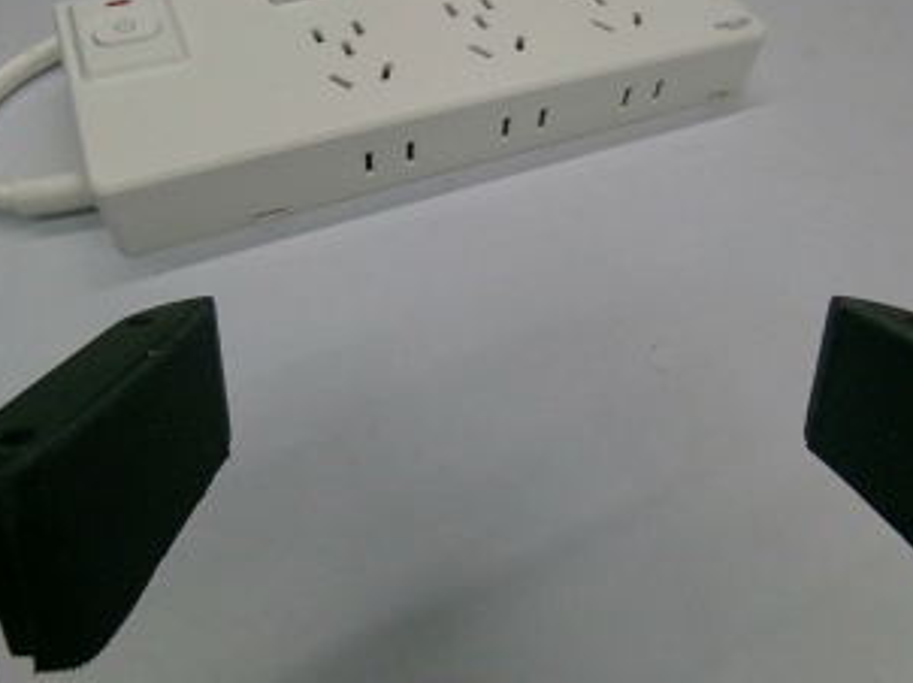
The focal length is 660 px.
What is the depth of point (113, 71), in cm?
18.1
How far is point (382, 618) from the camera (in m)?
0.133
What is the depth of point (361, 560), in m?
0.139
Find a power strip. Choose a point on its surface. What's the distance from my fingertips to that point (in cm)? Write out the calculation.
Where the fingertips would meet: at (533, 332), depth ≈ 11.2 cm
Power strip: at (285, 86), depth ≈ 18.4 cm
Ahead = object depth − fingertip depth = 18.4 − 11.2 = 7.2 cm
Right of the fingertips ≈ -6.3 cm
Down from the fingertips ≈ -6.8 cm
Straight-line distance = √(ahead² + right² + down²) = √(7.2² + (-6.3)² + (-6.8)²) = 11.7 cm
